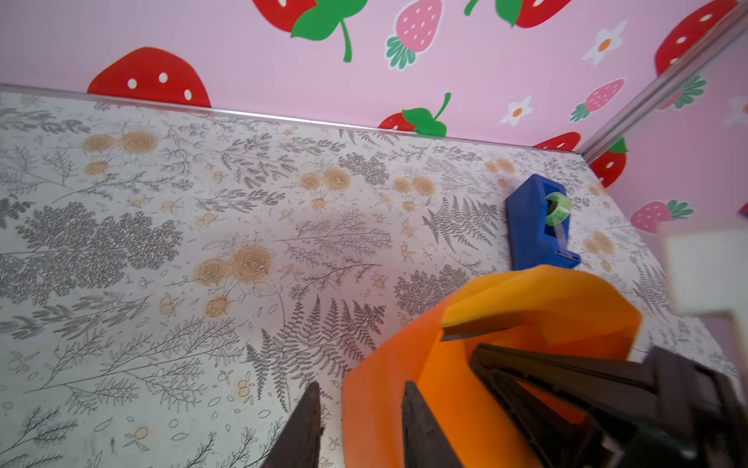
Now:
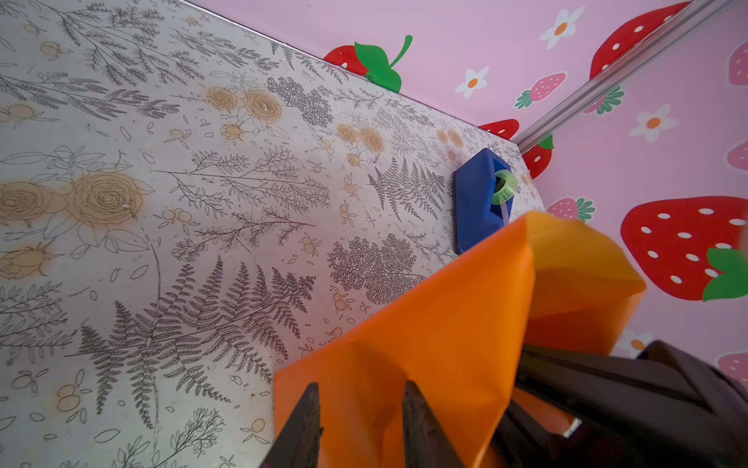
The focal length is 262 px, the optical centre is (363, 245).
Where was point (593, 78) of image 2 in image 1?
[661, 74]
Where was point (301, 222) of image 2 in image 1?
[371, 263]
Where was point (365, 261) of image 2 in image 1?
[425, 290]
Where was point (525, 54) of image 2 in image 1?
[569, 75]
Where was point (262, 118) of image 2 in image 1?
[337, 189]
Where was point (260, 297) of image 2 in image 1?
[346, 323]
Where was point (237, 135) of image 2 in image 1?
[321, 206]
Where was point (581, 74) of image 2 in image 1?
[644, 75]
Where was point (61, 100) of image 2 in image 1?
[225, 206]
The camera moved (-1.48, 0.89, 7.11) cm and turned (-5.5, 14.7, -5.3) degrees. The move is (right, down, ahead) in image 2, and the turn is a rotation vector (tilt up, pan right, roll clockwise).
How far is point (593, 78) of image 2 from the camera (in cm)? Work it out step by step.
In image 1: (661, 74)
Lens distortion: small, but non-square pixels can throw off triangulation
Depth ≈ 56.5 cm
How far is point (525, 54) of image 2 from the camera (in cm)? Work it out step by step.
In image 1: (569, 75)
Lens distortion: small, but non-square pixels can throw off triangulation
Depth ≈ 48.1 cm
